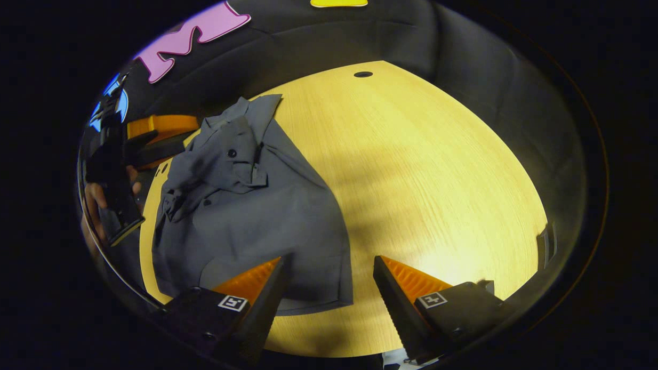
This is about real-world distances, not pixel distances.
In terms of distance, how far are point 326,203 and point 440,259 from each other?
15.6 cm

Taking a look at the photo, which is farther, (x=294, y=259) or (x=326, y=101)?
(x=326, y=101)

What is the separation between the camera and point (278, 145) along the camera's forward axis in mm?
277

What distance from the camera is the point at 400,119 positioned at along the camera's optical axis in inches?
10.23

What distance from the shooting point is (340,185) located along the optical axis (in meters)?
0.223

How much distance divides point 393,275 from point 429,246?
0.271 ft

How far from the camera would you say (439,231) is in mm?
156

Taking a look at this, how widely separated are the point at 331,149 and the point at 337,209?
0.371ft

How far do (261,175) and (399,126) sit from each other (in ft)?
0.807

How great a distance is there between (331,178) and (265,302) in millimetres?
187

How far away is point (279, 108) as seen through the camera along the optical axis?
1.271ft

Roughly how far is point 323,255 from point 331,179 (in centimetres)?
11.2

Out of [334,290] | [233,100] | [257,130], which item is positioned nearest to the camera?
[334,290]

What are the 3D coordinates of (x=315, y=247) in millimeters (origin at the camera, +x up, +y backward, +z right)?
(-80, -181, -15)

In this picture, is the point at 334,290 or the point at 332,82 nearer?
the point at 334,290

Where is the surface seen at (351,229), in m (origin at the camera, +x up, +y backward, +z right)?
(-0.058, -0.188, 0.026)

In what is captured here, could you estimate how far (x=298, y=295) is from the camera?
0.496 ft

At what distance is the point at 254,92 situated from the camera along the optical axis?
472 mm

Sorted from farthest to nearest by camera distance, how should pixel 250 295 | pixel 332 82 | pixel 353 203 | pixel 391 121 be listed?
pixel 332 82 → pixel 391 121 → pixel 353 203 → pixel 250 295

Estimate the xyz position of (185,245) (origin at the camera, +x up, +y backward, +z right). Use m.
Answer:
(-0.138, -0.233, -0.291)

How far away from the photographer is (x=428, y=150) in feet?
0.701

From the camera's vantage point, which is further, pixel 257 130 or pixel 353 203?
pixel 257 130

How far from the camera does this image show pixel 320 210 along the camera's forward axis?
0.203 metres
